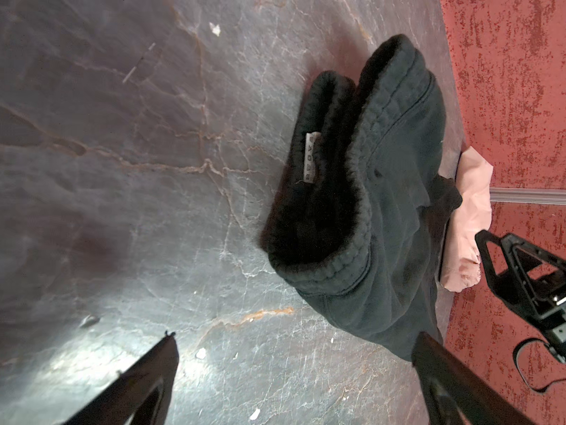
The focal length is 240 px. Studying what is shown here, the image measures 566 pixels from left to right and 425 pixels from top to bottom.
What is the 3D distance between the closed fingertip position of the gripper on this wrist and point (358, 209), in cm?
8.4

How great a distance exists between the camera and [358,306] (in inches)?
6.90

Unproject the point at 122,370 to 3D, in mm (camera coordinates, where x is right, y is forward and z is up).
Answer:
(-80, 126, -75)

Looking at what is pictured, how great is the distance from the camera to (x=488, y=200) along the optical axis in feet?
2.10

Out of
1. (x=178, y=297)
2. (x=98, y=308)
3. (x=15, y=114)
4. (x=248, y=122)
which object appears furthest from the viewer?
(x=248, y=122)

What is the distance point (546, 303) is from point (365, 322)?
8.02 inches

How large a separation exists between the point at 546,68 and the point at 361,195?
0.60 meters

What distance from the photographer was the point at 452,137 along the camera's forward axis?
0.53 meters

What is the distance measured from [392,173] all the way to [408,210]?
0.05 meters

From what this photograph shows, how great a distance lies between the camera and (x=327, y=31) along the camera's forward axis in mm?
206

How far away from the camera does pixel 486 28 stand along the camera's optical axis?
0.42 metres

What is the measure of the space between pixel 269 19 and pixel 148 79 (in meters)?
0.10

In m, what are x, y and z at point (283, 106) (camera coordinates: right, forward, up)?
(0.001, 0.180, 0.075)

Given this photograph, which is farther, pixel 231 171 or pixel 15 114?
pixel 231 171

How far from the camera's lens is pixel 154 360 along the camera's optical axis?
8.3 cm

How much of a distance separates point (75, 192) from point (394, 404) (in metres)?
0.54

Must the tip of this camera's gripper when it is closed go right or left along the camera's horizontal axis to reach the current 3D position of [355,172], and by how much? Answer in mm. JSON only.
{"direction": "right", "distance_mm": 42}

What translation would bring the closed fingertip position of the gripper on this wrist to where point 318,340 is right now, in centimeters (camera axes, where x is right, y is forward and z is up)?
(3.1, 14.5, -7.0)

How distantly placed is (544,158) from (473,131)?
19.5cm

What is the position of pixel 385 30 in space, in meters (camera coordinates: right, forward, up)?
(0.122, 0.275, 0.202)

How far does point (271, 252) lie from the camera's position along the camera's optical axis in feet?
0.58

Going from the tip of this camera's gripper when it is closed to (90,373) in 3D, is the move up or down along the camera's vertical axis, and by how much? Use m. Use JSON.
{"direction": "down", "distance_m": 0.020}

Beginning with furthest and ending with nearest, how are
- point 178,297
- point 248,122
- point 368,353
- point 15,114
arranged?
point 368,353
point 248,122
point 178,297
point 15,114

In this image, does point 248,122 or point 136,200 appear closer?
point 136,200

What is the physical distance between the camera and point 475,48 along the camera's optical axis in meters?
0.46

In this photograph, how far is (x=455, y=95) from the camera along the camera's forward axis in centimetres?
50.8
